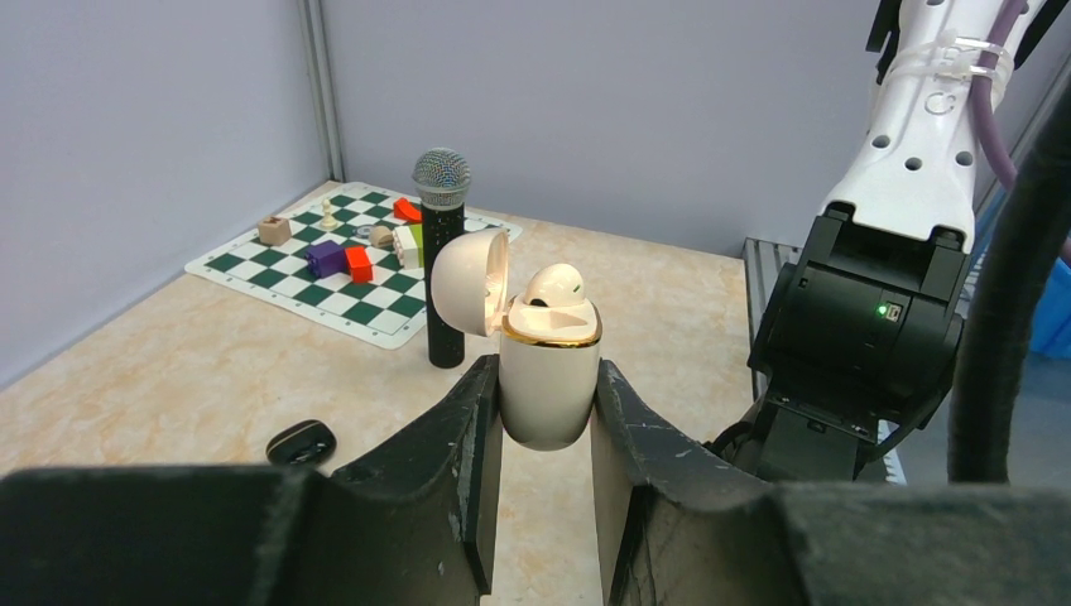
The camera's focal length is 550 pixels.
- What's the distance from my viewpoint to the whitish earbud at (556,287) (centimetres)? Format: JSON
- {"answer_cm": 12.0}
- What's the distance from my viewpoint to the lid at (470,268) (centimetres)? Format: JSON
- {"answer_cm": 11.4}
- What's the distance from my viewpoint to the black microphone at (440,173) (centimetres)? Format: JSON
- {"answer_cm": 46.3}
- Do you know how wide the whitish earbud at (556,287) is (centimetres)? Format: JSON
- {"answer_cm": 1.3}
